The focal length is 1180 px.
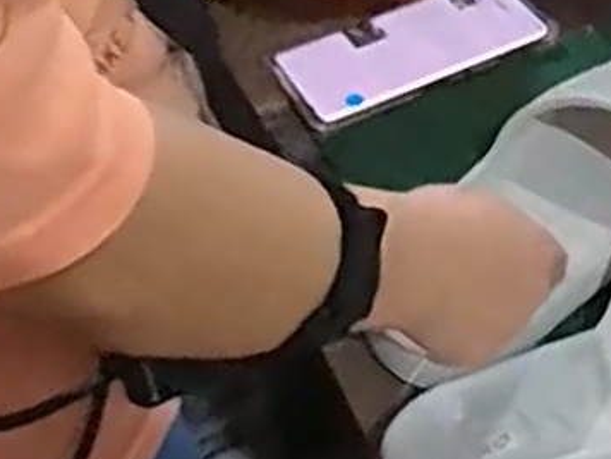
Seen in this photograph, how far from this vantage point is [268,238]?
38.3cm

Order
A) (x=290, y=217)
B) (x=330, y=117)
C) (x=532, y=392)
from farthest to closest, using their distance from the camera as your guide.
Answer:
(x=330, y=117) > (x=532, y=392) > (x=290, y=217)

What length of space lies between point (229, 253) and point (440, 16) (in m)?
0.386

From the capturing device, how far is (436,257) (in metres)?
0.490

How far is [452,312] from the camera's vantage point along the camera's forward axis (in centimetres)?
49.8

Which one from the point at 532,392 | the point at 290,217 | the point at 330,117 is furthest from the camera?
the point at 330,117

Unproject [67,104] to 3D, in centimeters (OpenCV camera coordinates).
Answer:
(-5.7, -3.0, 29.3)

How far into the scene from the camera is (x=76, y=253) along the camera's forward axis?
30.9 cm

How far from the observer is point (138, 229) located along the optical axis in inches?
13.94

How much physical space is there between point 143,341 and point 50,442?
3.65 inches

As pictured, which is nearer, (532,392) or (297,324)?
(297,324)

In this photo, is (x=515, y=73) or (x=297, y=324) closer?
(x=297, y=324)

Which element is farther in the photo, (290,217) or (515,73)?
(515,73)

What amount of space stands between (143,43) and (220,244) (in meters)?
0.111

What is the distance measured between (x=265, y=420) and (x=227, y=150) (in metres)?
0.915

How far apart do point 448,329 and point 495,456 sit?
2.27 inches

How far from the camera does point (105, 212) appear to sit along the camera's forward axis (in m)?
0.309

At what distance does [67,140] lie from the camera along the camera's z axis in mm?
294

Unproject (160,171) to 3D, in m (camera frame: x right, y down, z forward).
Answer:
(-0.042, -0.017, 0.351)

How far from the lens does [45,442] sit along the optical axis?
0.443 meters

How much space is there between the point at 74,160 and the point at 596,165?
36.8cm

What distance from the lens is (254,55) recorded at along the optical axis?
74.4cm

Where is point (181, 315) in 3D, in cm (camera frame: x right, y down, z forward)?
(-3.8, 2.7, 37.6)
